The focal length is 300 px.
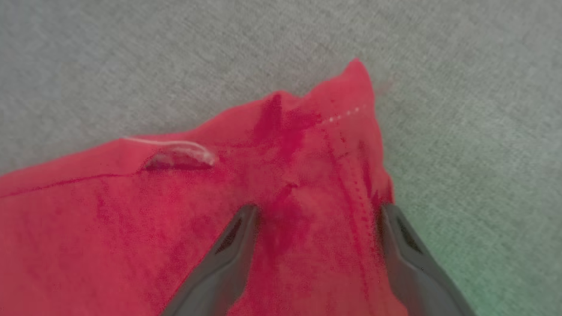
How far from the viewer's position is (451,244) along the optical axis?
109 mm

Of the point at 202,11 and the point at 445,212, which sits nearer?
the point at 445,212

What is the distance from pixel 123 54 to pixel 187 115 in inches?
1.60

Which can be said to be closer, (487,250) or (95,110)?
(487,250)

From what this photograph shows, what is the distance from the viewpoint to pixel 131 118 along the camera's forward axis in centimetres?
12.8

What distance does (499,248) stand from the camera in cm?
10.7

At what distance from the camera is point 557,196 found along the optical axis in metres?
0.110

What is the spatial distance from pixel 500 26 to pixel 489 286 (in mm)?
110

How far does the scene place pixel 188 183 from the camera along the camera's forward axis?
0.111 metres

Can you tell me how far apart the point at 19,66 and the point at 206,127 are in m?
0.095

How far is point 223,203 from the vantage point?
11.0cm

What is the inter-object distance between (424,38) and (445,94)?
2.7cm

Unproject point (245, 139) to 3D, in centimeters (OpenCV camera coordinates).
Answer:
(-1.3, -0.7, 11.2)

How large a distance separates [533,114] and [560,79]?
0.069ft

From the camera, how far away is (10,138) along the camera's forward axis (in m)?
0.134

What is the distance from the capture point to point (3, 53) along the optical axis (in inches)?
5.53

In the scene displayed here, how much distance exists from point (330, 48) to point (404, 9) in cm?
3.8

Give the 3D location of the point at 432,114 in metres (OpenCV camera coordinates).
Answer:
(0.063, -0.018, 0.119)

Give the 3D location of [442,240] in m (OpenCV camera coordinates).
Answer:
(0.063, 0.032, 0.110)

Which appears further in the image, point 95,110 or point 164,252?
point 95,110

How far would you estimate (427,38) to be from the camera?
12.4 cm
